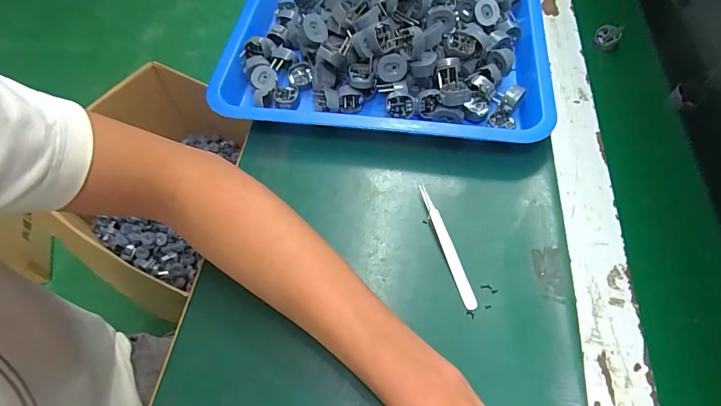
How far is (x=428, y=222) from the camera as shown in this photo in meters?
0.344

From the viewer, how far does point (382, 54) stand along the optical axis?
0.386 metres

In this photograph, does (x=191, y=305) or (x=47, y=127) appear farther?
(x=191, y=305)

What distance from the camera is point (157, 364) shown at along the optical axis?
18.61 inches

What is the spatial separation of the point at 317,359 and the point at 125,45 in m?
1.894

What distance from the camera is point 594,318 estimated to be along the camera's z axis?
0.300 m

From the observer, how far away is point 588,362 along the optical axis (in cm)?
28.3

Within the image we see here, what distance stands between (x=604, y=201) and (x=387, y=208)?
0.190 meters

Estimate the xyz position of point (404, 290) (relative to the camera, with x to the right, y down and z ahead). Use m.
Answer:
(0.035, 0.069, 0.314)

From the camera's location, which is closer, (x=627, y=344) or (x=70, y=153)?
(x=70, y=153)

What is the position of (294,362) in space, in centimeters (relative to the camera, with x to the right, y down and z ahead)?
(-4.8, 11.4, 28.7)

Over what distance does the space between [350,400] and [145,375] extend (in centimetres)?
31.5

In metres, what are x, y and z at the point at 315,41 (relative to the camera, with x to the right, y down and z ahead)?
(-0.046, -0.165, 0.409)

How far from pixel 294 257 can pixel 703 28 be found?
132.0cm

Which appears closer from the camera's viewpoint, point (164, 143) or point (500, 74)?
point (164, 143)

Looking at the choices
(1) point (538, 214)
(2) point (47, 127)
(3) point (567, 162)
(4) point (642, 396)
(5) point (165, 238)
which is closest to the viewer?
(2) point (47, 127)

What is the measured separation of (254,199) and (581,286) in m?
0.258

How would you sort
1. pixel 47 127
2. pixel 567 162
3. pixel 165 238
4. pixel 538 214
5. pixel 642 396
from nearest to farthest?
pixel 47 127, pixel 642 396, pixel 538 214, pixel 567 162, pixel 165 238

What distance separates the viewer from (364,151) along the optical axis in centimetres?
39.6

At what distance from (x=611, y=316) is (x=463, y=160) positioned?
17.7cm

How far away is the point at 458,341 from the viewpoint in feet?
0.971

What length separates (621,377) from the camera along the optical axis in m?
0.278

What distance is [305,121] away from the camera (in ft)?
1.212
